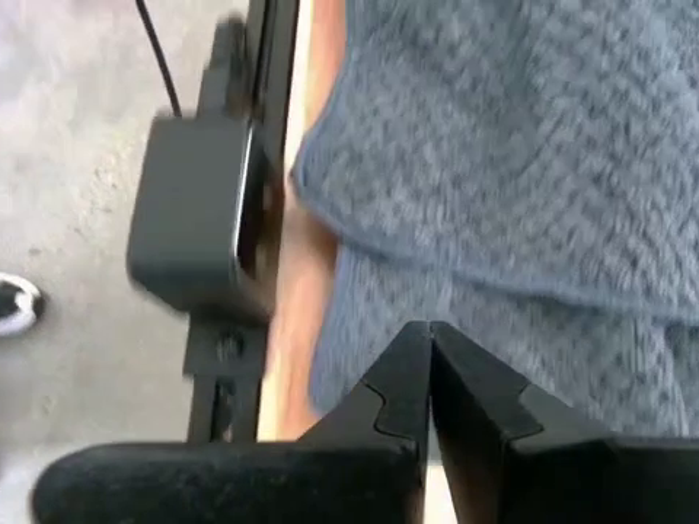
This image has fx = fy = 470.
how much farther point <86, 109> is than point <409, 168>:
35.7 in
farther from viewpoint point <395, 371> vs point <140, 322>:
point <140, 322>
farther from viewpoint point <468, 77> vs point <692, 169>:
point <468, 77>
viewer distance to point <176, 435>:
33.8 in
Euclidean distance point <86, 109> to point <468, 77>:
43.9 in
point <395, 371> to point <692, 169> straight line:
5.7 in
